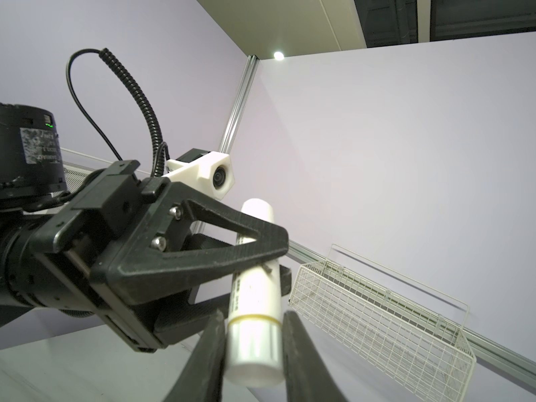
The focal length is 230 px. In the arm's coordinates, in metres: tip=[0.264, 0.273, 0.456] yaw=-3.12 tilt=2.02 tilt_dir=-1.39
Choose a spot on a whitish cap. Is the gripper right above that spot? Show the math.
Whitish cap: pixel (253, 352)
Where the gripper would land: (253, 325)
Gap right in the image ≈ 0.001 m
Gap up in the image ≈ -0.013 m
Image right, in the arm's axes = (cos(yaw), sin(yaw)) = (cos(-3.12), sin(-3.12)) = (-1.000, -0.022)
Image up, in the arm's axes = (-sin(yaw), cos(yaw)) = (0.022, -1.000)
Move = gap right × image right + gap up × image up = 0.001 × (-1.000, -0.022) + (-0.013) × (0.022, -1.000) = (-0.001, 0.013) m
New position = tip + move = (0.264, 0.273) + (-0.001, 0.013) = (0.263, 0.286) m
Distance to move = √((-0.001)² + 0.013²) = 0.013 m
Lined up (within 0.02 m)? 0.013 < 0.02, so yes
